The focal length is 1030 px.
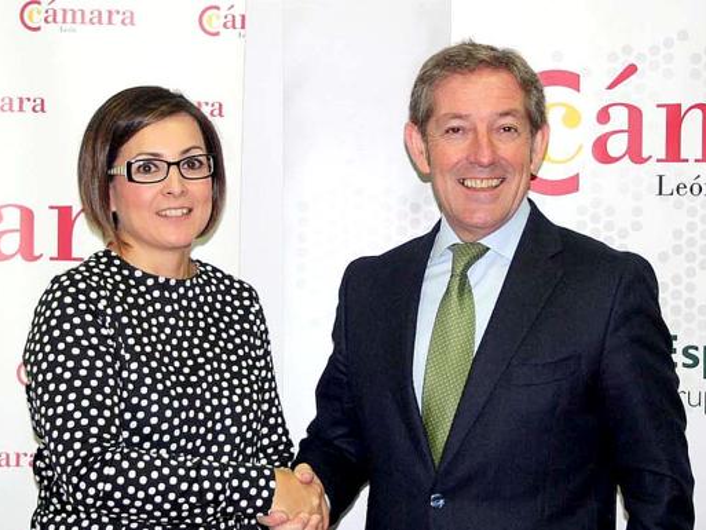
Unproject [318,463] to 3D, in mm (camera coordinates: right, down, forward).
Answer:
(-96, 553, 2866)

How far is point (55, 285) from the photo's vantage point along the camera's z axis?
2413 mm

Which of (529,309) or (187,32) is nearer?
(529,309)

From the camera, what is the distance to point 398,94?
3605mm

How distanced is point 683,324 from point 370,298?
1379mm

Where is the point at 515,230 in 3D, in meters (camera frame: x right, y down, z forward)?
(0.42, -0.09, 2.70)

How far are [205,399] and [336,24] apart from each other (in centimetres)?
162

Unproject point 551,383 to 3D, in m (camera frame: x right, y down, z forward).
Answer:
(0.47, 0.28, 2.45)

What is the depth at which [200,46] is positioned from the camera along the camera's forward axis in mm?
3522

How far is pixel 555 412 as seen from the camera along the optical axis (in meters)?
2.45

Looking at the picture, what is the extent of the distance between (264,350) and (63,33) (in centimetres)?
147

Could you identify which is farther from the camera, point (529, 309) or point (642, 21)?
point (642, 21)

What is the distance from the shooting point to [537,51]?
3602 mm

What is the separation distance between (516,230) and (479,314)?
26 centimetres

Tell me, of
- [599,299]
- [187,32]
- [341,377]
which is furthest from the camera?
[187,32]

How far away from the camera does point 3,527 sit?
355 centimetres

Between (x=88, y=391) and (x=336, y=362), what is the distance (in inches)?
32.2

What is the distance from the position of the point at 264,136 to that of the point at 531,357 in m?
1.52

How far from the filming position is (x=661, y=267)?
11.9 feet

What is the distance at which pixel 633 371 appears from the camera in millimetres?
2407

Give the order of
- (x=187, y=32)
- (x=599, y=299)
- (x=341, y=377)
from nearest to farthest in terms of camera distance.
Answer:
(x=599, y=299), (x=341, y=377), (x=187, y=32)

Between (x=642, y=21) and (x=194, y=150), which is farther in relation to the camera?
(x=642, y=21)

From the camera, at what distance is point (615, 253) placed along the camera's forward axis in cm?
253
